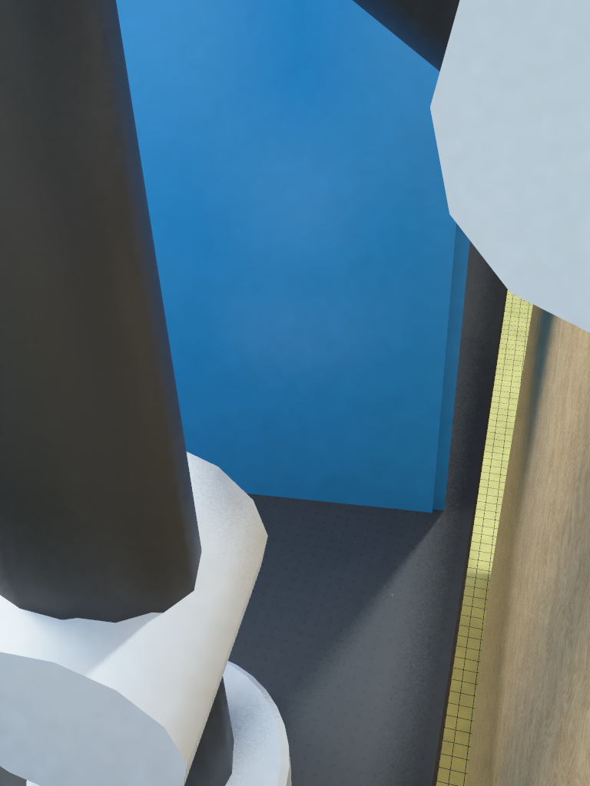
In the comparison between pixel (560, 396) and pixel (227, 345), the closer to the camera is pixel (560, 396).
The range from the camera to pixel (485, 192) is 17.4 centimeters.
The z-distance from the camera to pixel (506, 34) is 15.5 centimeters.
